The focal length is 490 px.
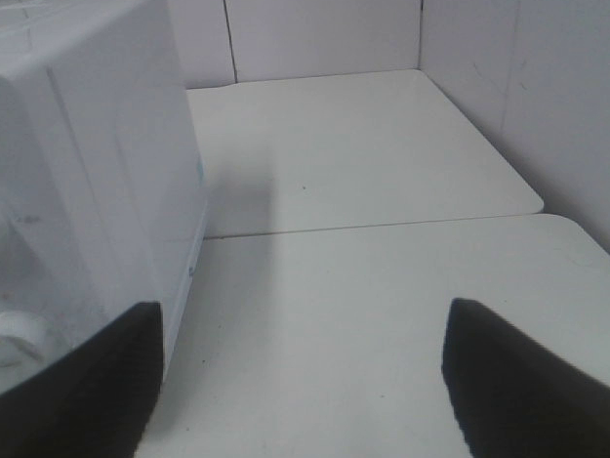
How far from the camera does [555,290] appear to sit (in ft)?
1.441

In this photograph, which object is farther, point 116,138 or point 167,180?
point 167,180

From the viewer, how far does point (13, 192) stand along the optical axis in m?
0.223

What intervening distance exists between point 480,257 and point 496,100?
1.028 feet

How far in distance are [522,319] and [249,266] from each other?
253mm

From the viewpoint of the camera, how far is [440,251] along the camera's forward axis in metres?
0.497

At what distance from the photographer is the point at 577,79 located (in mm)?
511

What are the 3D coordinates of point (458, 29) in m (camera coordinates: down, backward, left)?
(-0.333, -0.808, -0.256)

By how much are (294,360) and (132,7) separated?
0.289 m

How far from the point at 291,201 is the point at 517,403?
0.520 m

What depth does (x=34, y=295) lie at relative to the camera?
0.835 feet

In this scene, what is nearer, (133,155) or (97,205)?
(97,205)

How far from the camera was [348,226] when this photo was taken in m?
0.546

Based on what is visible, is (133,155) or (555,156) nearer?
(133,155)

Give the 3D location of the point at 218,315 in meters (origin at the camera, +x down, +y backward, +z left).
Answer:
(0.077, -0.434, 0.077)

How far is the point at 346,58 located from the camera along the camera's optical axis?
1020 mm

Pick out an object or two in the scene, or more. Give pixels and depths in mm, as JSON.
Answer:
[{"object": "tabletops", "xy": [381, 226], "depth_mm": 543}]

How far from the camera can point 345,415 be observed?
0.341 meters
